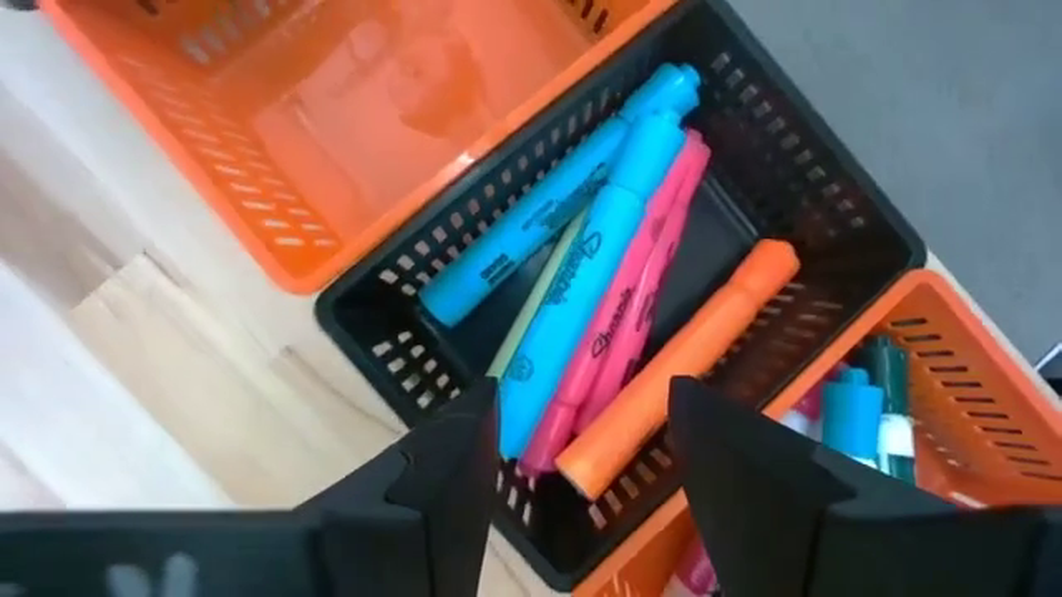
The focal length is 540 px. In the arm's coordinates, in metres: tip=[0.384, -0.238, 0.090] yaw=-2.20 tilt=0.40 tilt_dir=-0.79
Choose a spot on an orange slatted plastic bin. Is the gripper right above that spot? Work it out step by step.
Orange slatted plastic bin: pixel (986, 413)
Going straight down, the gripper lands at: (552, 366)
Error right in the image ≈ 0.150 m
Error up in the image ≈ -0.016 m
Image right, in the arm's axes = (cos(yaw), sin(yaw)) = (cos(-2.20), sin(-2.20)) = (-0.589, -0.808)
Image up, in the arm's axes = (-sin(yaw), cos(yaw)) = (0.808, -0.589)
Move = error right * image right + error up * image up = 0.150 * (-0.589, -0.808) + (-0.016) * (0.808, -0.589) = (-0.101, -0.112) m
Target = tip + move = (0.384, -0.238) + (-0.101, -0.112) = (0.283, -0.350) m
Length of the move = sqrt((-0.101)^2 + (-0.112)^2) = 0.151 m
Lined up (within 0.02 m)? 0.151 >= 0.02, so no
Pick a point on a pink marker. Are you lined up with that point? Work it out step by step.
Pink marker: pixel (551, 436)
Going straight down, the gripper lands at: (552, 366)
Error right in the image ≈ 0.001 m
Error up in the image ≈ -0.023 m
Image right, in the arm's axes = (cos(yaw), sin(yaw)) = (cos(-2.20), sin(-2.20)) = (-0.589, -0.808)
Image up, in the arm's axes = (-sin(yaw), cos(yaw)) = (0.808, -0.589)
Move = error right * image right + error up * image up = 0.001 * (-0.589, -0.808) + (-0.023) * (0.808, -0.589) = (-0.019, 0.013) m
Target = tip + move = (0.384, -0.238) + (-0.019, 0.013) = (0.365, -0.225) m
Length of the move = sqrt((-0.019)^2 + 0.013^2) = 0.023 m
Lined up (within 0.02 m)? 0.023 >= 0.02, so no
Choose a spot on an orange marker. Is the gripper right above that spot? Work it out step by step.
Orange marker: pixel (606, 445)
Going straight down, the gripper lands at: (552, 366)
Error right in the image ≈ 0.018 m
Error up in the image ≈ -0.024 m
Image right, in the arm's axes = (cos(yaw), sin(yaw)) = (cos(-2.20), sin(-2.20)) = (-0.589, -0.808)
Image up, in the arm's axes = (-sin(yaw), cos(yaw)) = (0.808, -0.589)
Move = error right * image right + error up * image up = 0.018 * (-0.589, -0.808) + (-0.024) * (0.808, -0.589) = (-0.030, 0.000) m
Target = tip + move = (0.384, -0.238) + (-0.030, 0.000) = (0.354, -0.238) m
Length of the move = sqrt((-0.030)^2 + 0.000^2) = 0.030 m
Lined up (within 0.02 m)? 0.030 >= 0.02, so no
